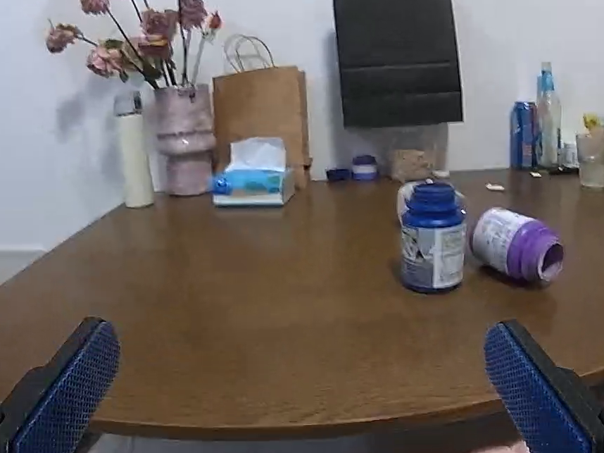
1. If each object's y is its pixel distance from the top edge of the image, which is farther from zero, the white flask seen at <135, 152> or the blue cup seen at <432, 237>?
the blue cup
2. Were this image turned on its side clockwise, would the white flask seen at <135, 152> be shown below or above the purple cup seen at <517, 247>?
above
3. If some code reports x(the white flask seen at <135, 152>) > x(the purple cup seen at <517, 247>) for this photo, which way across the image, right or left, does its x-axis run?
left
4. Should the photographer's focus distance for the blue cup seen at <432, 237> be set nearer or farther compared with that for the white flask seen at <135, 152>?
nearer
